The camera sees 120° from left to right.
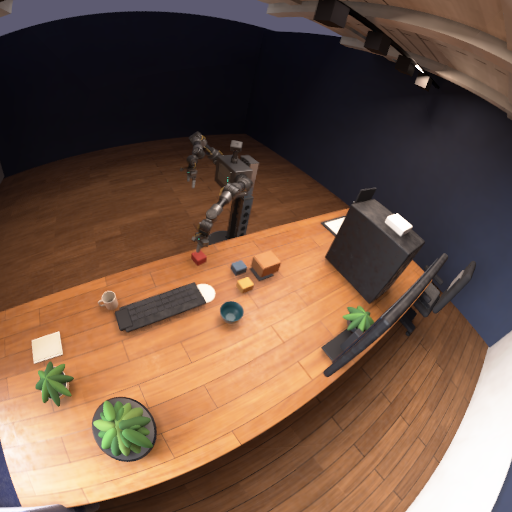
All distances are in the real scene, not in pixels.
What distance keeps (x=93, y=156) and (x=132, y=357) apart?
524.3 centimetres

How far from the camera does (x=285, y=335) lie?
1.43 m

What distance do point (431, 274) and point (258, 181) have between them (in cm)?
404.3

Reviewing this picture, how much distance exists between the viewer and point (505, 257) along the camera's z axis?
2.20m

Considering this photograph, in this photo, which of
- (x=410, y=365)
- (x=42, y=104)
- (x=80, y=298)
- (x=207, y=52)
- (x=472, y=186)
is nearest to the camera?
(x=80, y=298)

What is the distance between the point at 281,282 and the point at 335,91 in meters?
4.19

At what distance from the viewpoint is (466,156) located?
2.37 meters

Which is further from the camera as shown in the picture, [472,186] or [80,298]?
[472,186]

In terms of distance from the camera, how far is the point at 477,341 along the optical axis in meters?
2.66

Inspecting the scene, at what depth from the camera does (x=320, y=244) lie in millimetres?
2132

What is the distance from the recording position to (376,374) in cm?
216.3

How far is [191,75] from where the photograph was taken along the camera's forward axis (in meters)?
4.62

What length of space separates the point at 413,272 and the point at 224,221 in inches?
100.10

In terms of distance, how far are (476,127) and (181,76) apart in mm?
5957

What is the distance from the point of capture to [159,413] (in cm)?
95.8

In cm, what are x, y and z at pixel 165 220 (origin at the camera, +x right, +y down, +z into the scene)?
(-127.0, -49.8, 324.7)

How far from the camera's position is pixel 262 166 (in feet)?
16.81

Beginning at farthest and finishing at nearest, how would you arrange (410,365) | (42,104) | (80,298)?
(42,104) > (410,365) > (80,298)

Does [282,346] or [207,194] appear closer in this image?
[282,346]

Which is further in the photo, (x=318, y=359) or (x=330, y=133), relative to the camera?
(x=330, y=133)

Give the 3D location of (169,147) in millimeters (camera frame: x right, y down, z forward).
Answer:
(-2039, -2557, 5127)

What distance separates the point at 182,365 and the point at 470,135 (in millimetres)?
4231

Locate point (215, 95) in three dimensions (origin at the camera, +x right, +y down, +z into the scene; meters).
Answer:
(-1.054, -4.176, 5.355)
